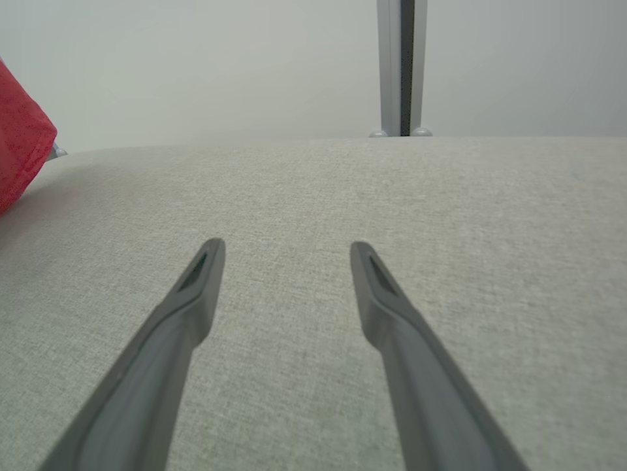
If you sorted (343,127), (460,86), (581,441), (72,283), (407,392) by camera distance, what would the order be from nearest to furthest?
(407,392) < (581,441) < (72,283) < (460,86) < (343,127)

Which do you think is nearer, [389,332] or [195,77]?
[389,332]

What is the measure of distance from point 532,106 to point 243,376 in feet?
1.99

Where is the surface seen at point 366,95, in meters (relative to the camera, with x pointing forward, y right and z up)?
(0.591, 0.096, 0.257)

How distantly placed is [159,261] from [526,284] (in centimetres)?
21.8

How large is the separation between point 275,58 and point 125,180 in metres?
0.39

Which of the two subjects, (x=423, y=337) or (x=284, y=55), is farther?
(x=284, y=55)

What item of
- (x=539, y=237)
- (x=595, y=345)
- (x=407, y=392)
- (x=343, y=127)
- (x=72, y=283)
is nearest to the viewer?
(x=407, y=392)

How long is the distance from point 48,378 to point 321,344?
0.15 m

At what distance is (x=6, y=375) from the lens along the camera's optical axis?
6.47 inches

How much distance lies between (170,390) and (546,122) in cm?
66.2

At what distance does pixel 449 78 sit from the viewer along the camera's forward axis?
54.1 centimetres

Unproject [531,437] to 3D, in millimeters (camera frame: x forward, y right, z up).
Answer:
(114, 76, -71)

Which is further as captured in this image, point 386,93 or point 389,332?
point 386,93

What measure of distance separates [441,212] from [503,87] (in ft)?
1.45

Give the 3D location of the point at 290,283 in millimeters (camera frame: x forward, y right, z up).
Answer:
(183, -13, -27)

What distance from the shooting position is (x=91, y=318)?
0.18 meters

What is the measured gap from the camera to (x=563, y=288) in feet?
0.52

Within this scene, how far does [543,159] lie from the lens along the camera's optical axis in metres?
0.26

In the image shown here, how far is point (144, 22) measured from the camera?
0.61 m

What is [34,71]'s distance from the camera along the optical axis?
77.1 cm

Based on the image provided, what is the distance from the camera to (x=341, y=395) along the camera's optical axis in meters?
0.13

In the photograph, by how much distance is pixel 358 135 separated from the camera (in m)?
0.64
